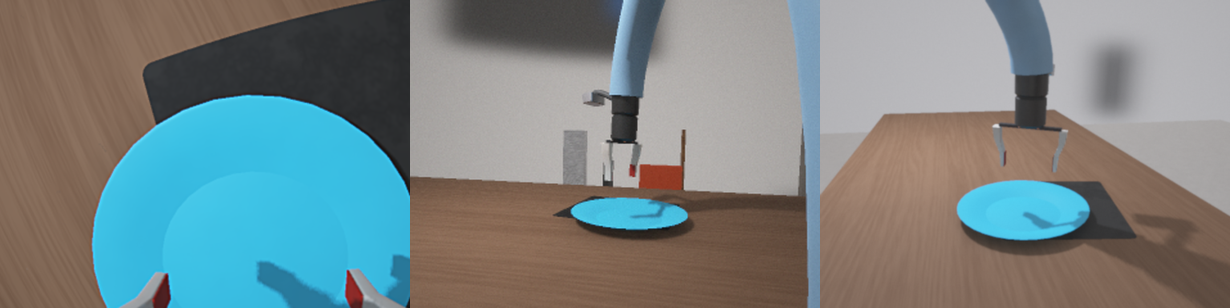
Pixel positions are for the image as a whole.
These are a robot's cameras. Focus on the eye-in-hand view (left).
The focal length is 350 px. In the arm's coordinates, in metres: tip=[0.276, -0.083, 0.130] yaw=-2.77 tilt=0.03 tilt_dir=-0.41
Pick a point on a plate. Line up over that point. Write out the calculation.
Plate: pixel (256, 231)
Going straight down, the gripper lands at: (259, 236)
Offset right in the picture ≈ -0.002 m
Offset up in the picture ≈ 0.003 m
Picture right, in the arm's axes = (cos(yaw), sin(yaw)) = (cos(-2.77), sin(-2.77)) = (-0.932, -0.363)
Picture up, in the arm's axes = (-sin(yaw), cos(yaw)) = (0.363, -0.932)
Move = offset right × picture right + offset up × picture up = -0.002 × (-0.932, -0.363) + 0.003 × (0.363, -0.932) = (0.003, -0.002) m
New position = tip + move = (0.276, -0.083) + (0.003, -0.002) = (0.279, -0.085) m
Length of the move = √(0.003² + (-0.002)²) = 0.004 m
Lined up before moving (within 0.02 m)? 0.004 < 0.02, so yes
